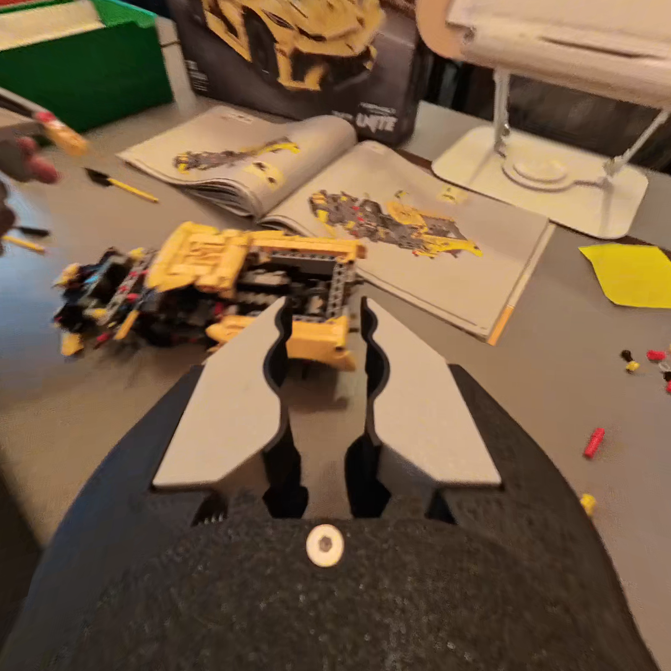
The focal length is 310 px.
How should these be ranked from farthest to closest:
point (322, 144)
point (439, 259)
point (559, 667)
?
1. point (322, 144)
2. point (439, 259)
3. point (559, 667)

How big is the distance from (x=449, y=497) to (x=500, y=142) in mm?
502

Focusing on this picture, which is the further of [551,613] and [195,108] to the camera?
[195,108]

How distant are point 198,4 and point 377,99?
0.288m

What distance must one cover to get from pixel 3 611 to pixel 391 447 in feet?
0.731

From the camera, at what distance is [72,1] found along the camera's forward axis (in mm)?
501

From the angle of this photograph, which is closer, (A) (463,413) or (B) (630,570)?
(A) (463,413)

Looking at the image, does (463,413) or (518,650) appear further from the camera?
(463,413)

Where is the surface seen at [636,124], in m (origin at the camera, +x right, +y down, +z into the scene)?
(1.878, -1.321, 1.947)

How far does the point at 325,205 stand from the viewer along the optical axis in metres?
0.324

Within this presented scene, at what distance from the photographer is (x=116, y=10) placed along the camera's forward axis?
484 mm

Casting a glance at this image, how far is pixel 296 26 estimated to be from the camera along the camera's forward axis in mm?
385

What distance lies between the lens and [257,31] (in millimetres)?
410

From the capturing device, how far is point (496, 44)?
26.3cm

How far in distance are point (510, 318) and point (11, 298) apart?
0.453 m

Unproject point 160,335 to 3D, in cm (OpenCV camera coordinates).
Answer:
(-14.1, 0.1, 24.6)

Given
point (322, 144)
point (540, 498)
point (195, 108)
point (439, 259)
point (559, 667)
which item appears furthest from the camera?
point (195, 108)

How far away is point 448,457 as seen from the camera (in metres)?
0.068

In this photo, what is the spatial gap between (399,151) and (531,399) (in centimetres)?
36.5

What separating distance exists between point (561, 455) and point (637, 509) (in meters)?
0.046

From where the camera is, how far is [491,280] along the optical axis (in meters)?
0.294

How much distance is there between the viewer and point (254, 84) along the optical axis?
0.463 m

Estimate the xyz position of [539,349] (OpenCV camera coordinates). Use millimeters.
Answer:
(166, 11, 254)
